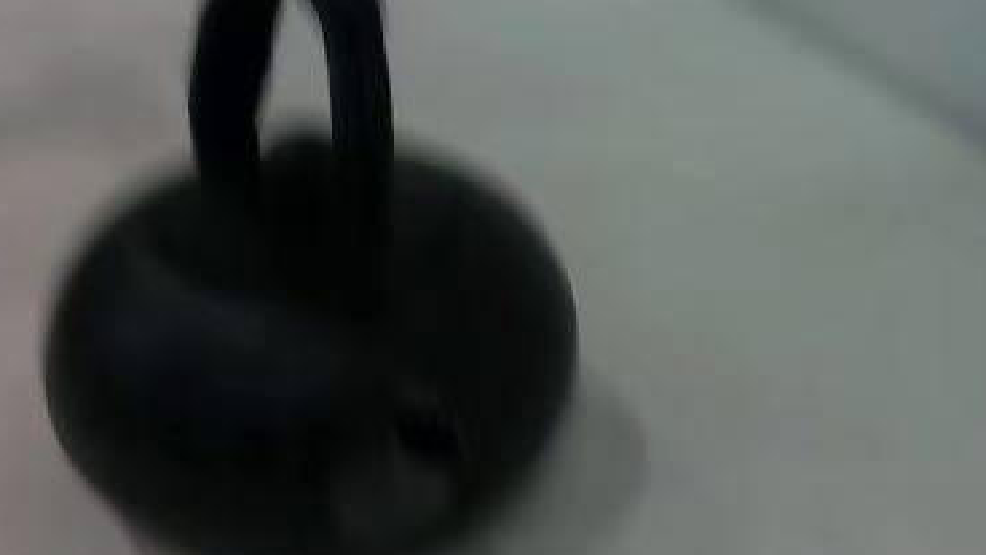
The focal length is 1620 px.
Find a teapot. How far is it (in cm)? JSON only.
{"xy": [312, 355], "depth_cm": 34.7}
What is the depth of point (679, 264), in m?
0.52
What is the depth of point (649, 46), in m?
0.66
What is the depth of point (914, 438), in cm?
44.3
